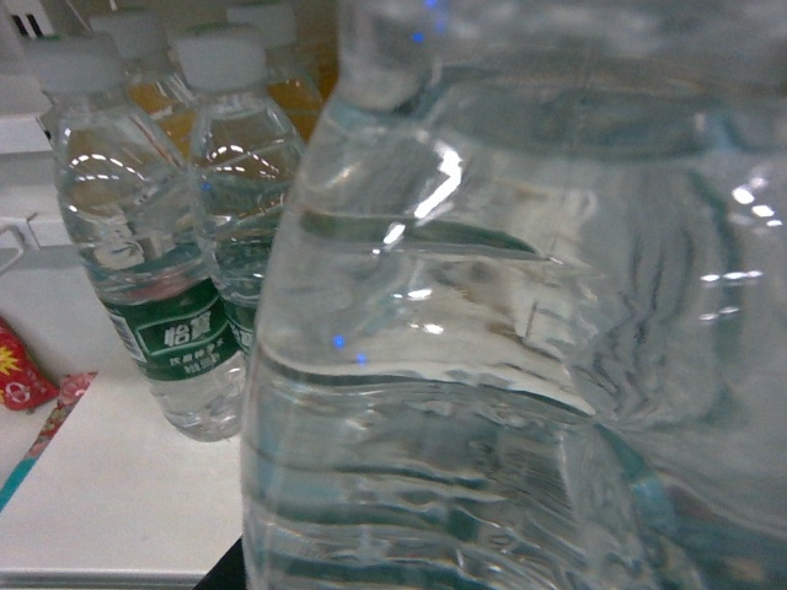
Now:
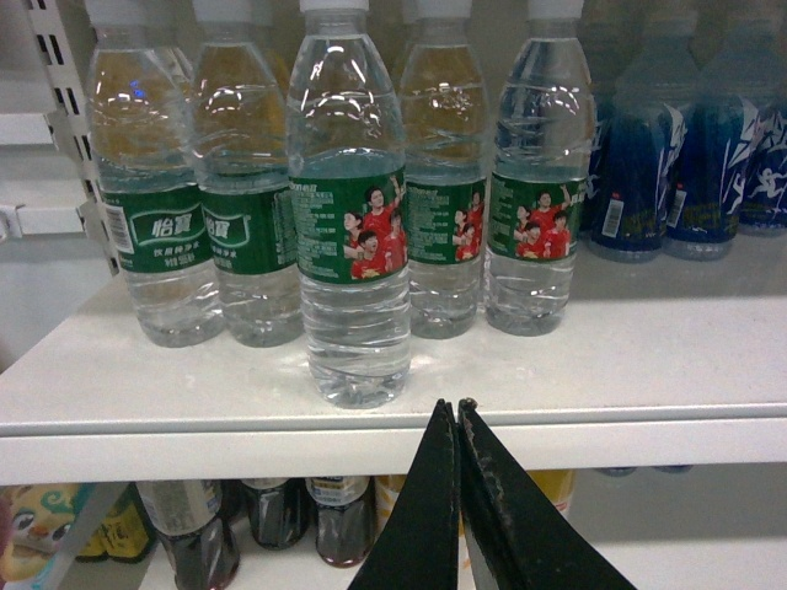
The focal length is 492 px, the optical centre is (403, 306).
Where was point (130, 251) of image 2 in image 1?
[143, 360]
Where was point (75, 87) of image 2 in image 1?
hidden
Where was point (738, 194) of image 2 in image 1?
out of view
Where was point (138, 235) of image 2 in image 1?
[148, 345]
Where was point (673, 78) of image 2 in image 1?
out of view
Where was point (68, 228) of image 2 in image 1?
hidden
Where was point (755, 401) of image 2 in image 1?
out of view
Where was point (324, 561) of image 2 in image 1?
out of view
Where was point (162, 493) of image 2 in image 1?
hidden
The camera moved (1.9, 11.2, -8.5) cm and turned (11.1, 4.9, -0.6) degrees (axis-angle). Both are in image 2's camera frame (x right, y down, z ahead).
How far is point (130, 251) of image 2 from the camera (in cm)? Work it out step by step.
In image 1: (143, 360)
Lens distortion: small
Without the rotation = (143, 360) rotated by (-11.1, -4.9, 0.6) degrees = (73, 462)
Shift in y = 462 − 251 = 211 px
Pixels from centre = 462 − 306 = 156 px
Depth = (focal length × move down − pixels from centre × move ahead) ÷ shift = (492 × 11.2 − 156 × (-8.5)) ÷ 211 = (5510.4 − (-1326)) ÷ 211 = 6836.4 ÷ 211 = 32.4 cm
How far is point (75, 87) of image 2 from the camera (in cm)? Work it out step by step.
In image 1: hidden, so can't triangulate
Estimated depth ≈ 51.6 cm
